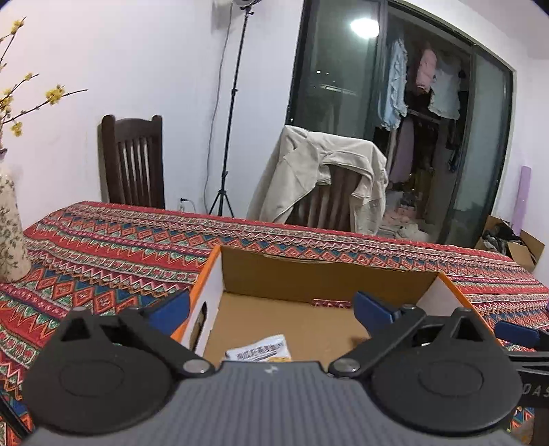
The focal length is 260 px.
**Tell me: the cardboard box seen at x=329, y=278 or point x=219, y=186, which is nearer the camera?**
the cardboard box seen at x=329, y=278

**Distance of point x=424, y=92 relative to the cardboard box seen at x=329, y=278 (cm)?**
281.0 cm

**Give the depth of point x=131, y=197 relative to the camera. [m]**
0.785 m

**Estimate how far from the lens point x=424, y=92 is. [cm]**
211.0 cm

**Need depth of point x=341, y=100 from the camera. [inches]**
70.5 in

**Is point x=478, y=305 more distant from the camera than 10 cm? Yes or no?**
yes

